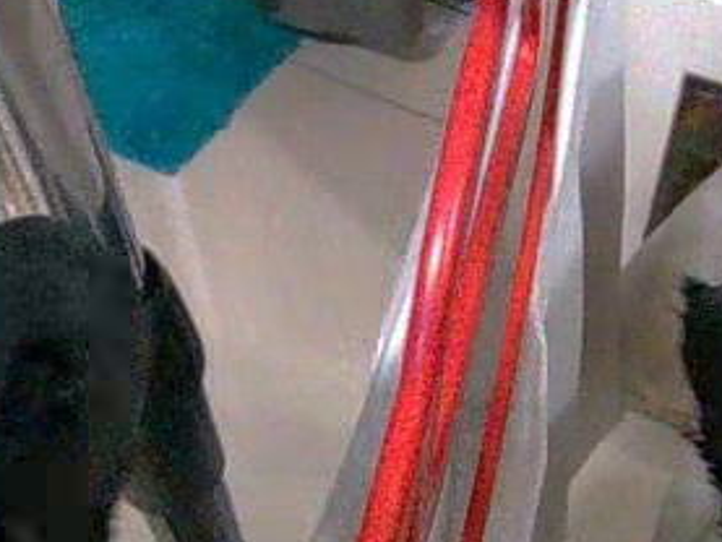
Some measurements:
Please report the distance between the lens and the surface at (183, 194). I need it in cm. 115.6 centimetres.
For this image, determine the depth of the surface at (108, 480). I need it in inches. 3.4 inches.
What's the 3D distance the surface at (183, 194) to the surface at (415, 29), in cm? 32.4 centimetres.
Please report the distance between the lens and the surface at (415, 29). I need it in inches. 46.8 inches.
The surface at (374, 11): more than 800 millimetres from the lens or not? Yep.
